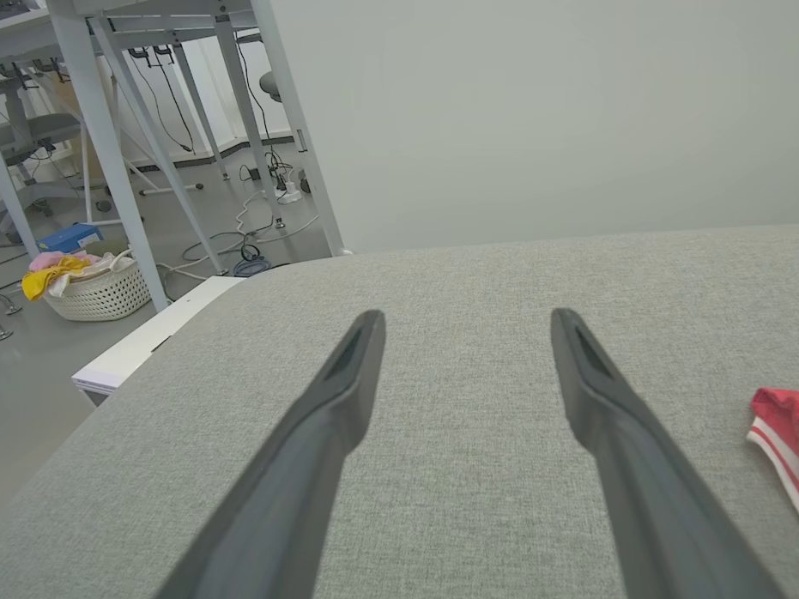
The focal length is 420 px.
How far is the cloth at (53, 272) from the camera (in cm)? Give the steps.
Actual size ~ 16.4 cm
Edges: (24, 291), (77, 257)
Size in the image = sqrt((77 - 24)**2 + (291 - 257)**2) = 63 px
Distance = focal length * actual size / size in the image = 420 * 16.4 / 63 = 109.3 cm
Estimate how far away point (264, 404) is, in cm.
28.8
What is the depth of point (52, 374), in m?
1.05
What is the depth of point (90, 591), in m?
0.20
